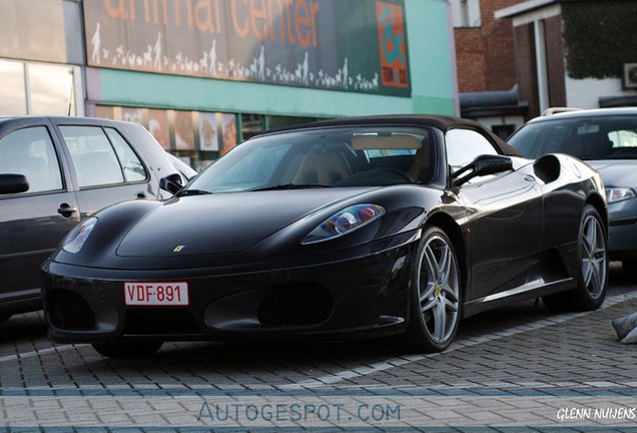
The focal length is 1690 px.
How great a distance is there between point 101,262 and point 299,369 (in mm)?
1122

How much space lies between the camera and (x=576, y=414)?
6.22 metres

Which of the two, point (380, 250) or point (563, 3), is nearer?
point (380, 250)

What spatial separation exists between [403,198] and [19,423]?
8.80 feet

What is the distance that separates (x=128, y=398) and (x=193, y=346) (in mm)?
2588

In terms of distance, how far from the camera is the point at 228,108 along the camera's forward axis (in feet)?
119

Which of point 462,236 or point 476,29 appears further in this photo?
point 476,29

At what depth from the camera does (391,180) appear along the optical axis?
915cm

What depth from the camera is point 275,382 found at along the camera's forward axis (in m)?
7.72

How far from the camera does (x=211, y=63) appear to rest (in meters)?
35.4

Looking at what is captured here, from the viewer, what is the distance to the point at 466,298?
9.20 metres

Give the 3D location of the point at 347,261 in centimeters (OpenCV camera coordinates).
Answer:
(13, 21, 800)

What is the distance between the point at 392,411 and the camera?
21.3ft

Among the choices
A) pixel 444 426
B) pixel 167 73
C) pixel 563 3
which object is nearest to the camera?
pixel 444 426

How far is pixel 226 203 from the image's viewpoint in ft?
29.1

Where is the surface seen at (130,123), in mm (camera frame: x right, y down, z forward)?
(-1412, -696, 12726)

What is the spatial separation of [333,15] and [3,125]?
3046 cm

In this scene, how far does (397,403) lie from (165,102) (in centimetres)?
2701

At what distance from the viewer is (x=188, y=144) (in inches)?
1354

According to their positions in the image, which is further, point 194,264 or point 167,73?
point 167,73

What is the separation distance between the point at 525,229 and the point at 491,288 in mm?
682

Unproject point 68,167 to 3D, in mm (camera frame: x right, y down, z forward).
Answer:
(-1719, -334, 11644)

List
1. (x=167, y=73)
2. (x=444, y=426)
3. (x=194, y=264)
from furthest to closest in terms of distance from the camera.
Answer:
(x=167, y=73) > (x=194, y=264) > (x=444, y=426)
